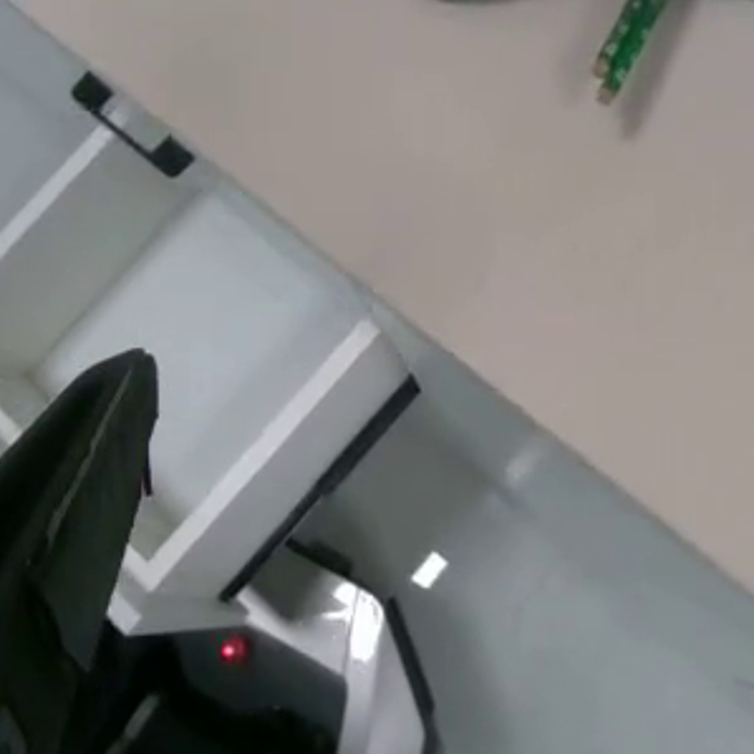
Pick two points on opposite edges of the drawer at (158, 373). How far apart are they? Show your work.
True size ≈ 35.6 cm
Opposite edges: (14, 220), (290, 513)
Size in the image = √((290 − 14)² + (513 − 220)²) = 403 px
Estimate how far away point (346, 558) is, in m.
1.142
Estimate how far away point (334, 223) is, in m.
0.377
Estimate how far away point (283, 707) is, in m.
0.937
